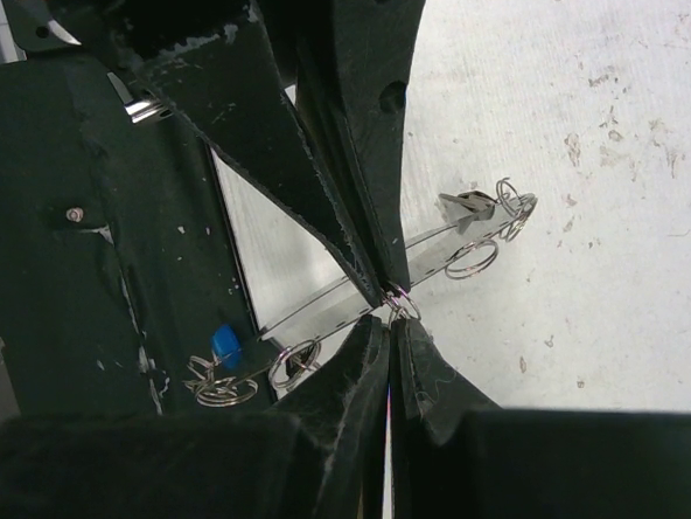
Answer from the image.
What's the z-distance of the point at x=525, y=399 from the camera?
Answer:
about 32.6 cm
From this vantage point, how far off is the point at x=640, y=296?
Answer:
about 33.1 cm
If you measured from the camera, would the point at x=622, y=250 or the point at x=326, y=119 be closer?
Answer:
the point at x=326, y=119
